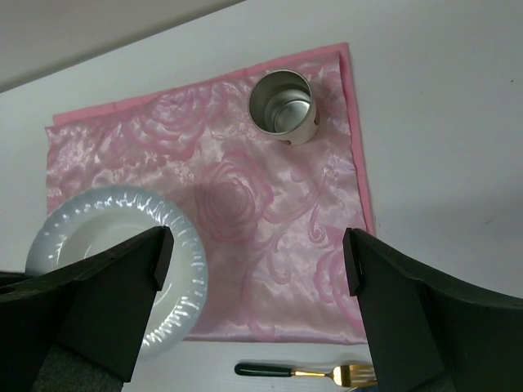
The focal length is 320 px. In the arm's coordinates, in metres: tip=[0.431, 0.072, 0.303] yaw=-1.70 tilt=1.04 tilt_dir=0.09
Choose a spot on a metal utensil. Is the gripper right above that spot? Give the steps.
Metal utensil: pixel (356, 376)
Going straight down, the gripper lands at: (339, 235)
Error right in the image ≈ 0.018 m
Error up in the image ≈ -0.168 m
Image right, in the arm's axes = (cos(yaw), sin(yaw)) = (cos(-1.70), sin(-1.70)) = (-0.129, -0.992)
Image up, in the arm's axes = (-sin(yaw), cos(yaw)) = (0.992, -0.129)
Move = error right · image right + error up · image up = 0.018 · (-0.129, -0.992) + (-0.168) · (0.992, -0.129) = (-0.169, 0.004) m
New position = tip + move = (0.431, 0.072) + (-0.169, 0.004) = (0.262, 0.076) m
Length of the move = √((-0.169)² + 0.004²) = 0.169 m
Lined up (within 0.02 m)? 0.169 ≥ 0.02, so no
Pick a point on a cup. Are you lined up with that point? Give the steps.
Cup: pixel (282, 105)
Going straight down, the gripper lands at: (339, 235)
Error right in the image ≈ -0.071 m
Error up in the image ≈ 0.175 m
Image right, in the arm's axes = (cos(yaw), sin(yaw)) = (cos(-1.70), sin(-1.70)) = (-0.129, -0.992)
Image up, in the arm's axes = (-sin(yaw), cos(yaw)) = (0.992, -0.129)
Move = error right · image right + error up · image up = -0.071 · (-0.129, -0.992) + 0.175 · (0.992, -0.129) = (0.183, 0.048) m
New position = tip + move = (0.431, 0.072) + (0.183, 0.048) = (0.614, 0.120) m
Length of the move = √(0.183² + 0.048²) = 0.189 m
Lined up (within 0.02 m)? 0.189 ≥ 0.02, so no
